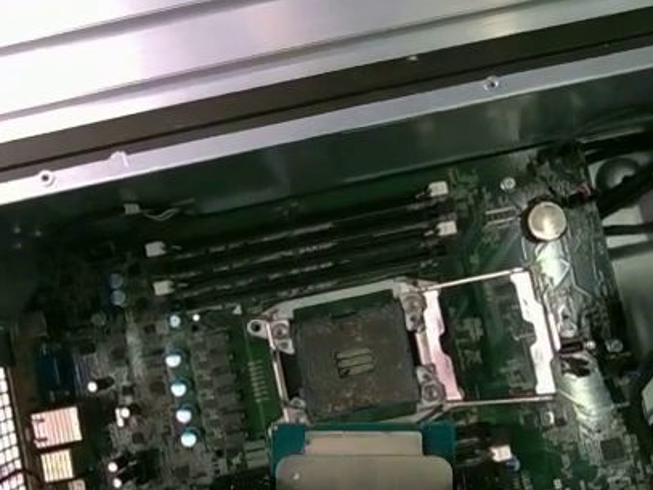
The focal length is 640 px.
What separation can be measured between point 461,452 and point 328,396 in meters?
0.074

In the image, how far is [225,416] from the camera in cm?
32.5

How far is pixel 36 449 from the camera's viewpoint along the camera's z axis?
0.997 ft

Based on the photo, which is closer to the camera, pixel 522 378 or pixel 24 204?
pixel 24 204

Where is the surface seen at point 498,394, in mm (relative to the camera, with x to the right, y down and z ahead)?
(89, 78, 330)

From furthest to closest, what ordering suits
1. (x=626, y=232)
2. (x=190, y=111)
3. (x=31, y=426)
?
(x=626, y=232)
(x=31, y=426)
(x=190, y=111)

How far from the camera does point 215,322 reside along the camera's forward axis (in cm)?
33.5

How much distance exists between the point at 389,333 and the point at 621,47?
18.4 cm

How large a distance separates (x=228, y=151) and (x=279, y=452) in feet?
0.292

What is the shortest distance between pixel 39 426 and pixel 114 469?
0.143 feet

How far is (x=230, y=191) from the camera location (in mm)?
318

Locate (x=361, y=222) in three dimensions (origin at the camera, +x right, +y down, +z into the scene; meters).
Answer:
(0.019, -0.012, 0.336)

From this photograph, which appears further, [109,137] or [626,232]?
[626,232]

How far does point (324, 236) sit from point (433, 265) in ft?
0.195

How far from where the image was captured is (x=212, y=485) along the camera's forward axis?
327 mm

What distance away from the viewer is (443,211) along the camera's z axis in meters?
0.322

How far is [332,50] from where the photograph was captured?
367mm

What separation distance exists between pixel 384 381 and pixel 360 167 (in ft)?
0.361

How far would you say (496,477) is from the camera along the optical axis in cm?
31.4

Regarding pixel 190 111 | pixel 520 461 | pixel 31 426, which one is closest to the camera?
pixel 190 111

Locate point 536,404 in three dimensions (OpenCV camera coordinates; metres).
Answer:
(0.109, 0.083, 0.330)

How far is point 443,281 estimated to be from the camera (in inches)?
13.20

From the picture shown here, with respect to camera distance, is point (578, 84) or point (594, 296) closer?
point (578, 84)
